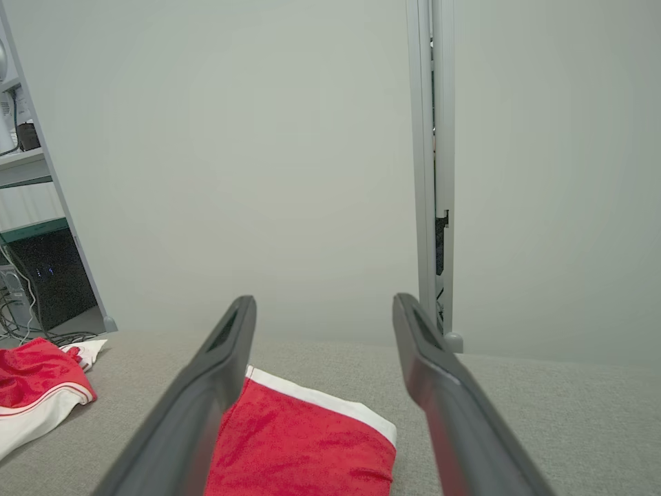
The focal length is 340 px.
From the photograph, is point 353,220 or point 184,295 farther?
point 184,295

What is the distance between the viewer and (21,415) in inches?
14.10

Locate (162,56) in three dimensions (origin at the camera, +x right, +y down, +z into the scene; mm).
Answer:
(-358, -407, 731)

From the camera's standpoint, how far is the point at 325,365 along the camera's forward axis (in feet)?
1.377

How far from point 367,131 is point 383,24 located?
16.9 centimetres

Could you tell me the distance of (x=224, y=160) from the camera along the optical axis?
75.4cm

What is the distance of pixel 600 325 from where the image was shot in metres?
0.606

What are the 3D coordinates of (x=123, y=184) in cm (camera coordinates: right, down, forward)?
(-53.1, -16.2, 86.2)

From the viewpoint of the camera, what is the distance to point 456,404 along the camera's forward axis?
0.220 feet

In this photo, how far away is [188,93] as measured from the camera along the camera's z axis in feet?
2.417

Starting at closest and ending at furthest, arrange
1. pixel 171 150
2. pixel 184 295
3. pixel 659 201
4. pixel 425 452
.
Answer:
pixel 425 452 → pixel 659 201 → pixel 171 150 → pixel 184 295

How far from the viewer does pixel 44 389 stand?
384 millimetres

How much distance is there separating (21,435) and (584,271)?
82.9cm

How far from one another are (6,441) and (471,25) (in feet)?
2.708

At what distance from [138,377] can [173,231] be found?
0.496 metres

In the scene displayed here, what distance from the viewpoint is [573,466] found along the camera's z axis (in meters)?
0.245

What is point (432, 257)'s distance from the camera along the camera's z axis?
0.678m

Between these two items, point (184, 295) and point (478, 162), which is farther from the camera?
point (184, 295)

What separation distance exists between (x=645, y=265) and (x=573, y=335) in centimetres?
16.4

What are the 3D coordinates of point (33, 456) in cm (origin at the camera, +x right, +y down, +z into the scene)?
(-30.0, 20.9, 30.5)

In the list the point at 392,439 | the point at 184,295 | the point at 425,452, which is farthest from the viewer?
the point at 184,295

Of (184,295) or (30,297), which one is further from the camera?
(30,297)

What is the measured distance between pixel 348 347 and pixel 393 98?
438 mm
